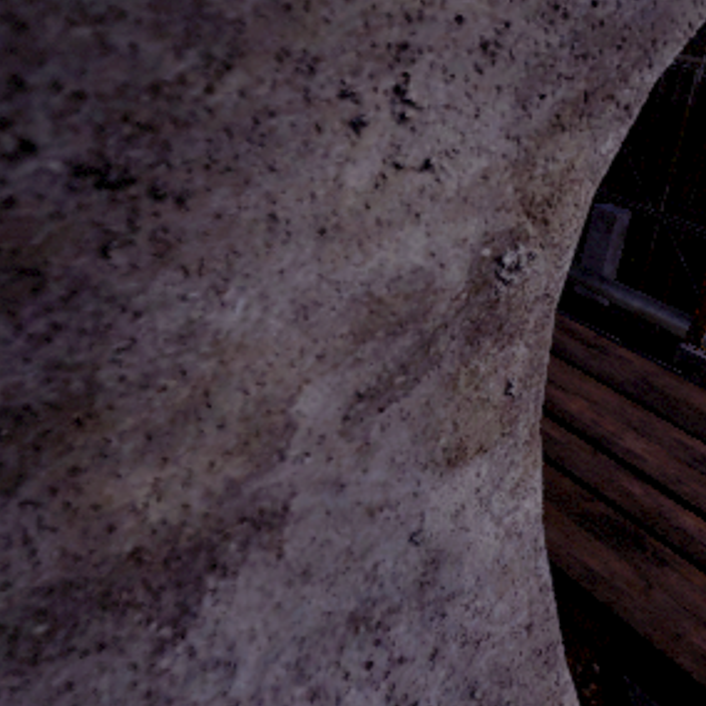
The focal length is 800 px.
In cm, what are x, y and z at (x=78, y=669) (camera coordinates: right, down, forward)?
(-21, 23, 68)

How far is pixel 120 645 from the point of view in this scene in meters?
0.69

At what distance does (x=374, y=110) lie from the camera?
1.89 ft

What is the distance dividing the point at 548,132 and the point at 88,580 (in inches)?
21.2

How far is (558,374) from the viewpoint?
9.81ft

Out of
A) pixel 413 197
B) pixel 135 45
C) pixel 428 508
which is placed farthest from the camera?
pixel 428 508

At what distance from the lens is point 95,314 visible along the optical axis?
1.83ft

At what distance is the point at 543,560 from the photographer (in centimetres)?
102

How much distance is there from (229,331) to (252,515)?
7.4 inches

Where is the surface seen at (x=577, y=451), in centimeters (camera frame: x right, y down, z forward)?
(70, 28, 256)

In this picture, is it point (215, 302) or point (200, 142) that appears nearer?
point (200, 142)

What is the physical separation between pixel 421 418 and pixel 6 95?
0.54 meters

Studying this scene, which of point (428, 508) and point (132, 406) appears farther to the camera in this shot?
point (428, 508)

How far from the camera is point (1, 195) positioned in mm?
460

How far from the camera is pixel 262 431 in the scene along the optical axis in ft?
2.35

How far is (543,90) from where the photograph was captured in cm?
67

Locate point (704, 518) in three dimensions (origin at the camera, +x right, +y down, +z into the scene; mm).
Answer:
(1006, 444, 2376)

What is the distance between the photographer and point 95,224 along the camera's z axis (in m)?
0.51

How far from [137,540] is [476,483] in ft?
1.31

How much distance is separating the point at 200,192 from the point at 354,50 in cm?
14

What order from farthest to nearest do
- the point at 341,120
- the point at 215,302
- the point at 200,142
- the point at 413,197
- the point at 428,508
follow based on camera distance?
the point at 428,508, the point at 413,197, the point at 215,302, the point at 341,120, the point at 200,142

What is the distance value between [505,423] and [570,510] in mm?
1482

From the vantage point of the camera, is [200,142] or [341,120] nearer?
[200,142]
